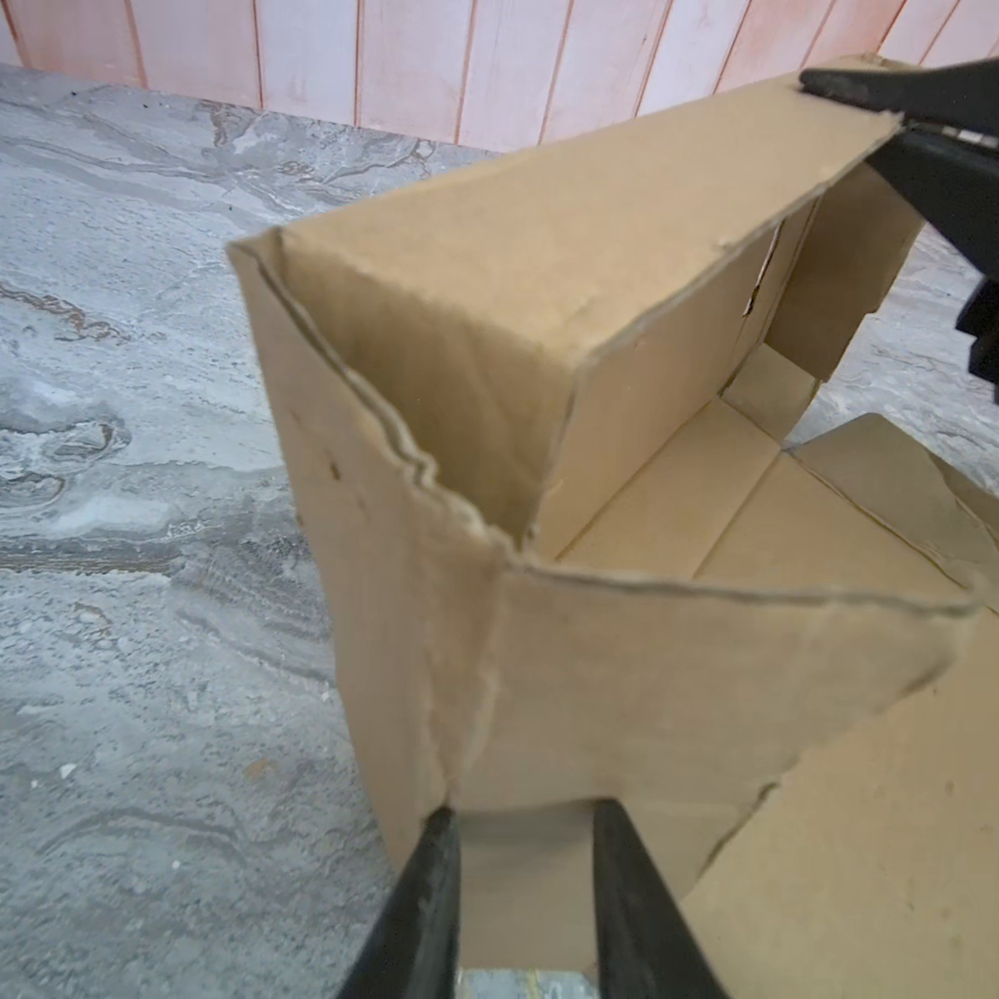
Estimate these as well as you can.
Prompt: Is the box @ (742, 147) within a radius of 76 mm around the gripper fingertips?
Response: No

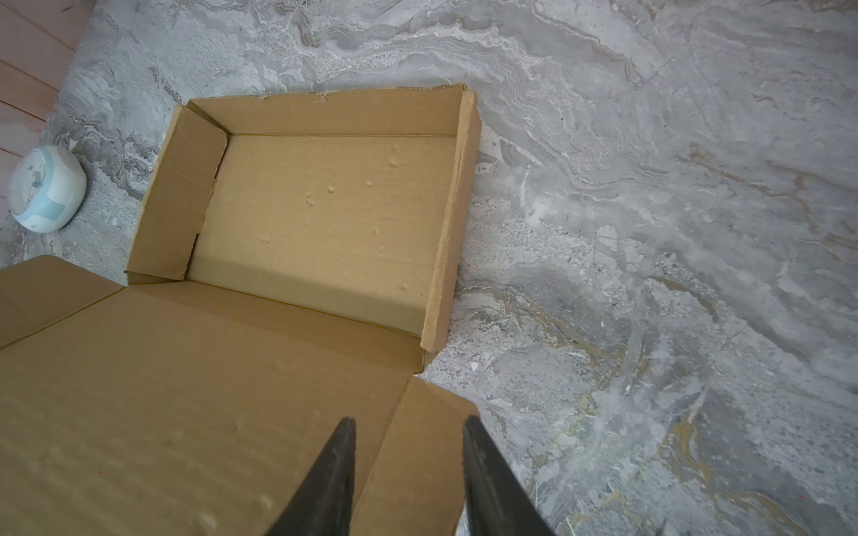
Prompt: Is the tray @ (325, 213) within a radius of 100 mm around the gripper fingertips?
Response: No

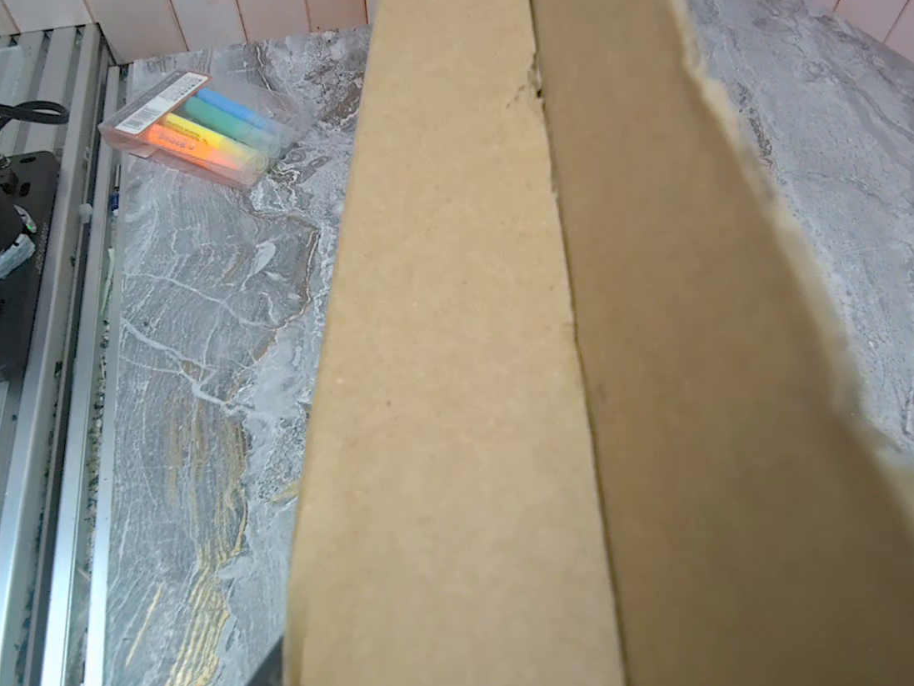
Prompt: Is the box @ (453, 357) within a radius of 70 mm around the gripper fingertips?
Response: Yes

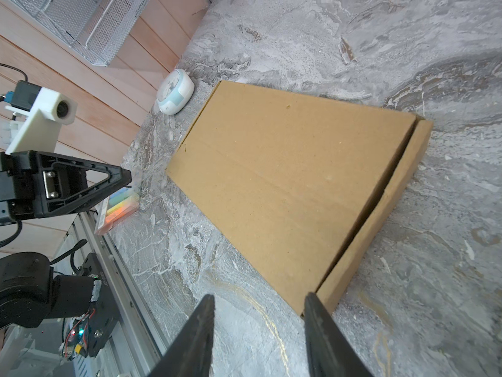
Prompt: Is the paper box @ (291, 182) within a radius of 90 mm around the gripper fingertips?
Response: No

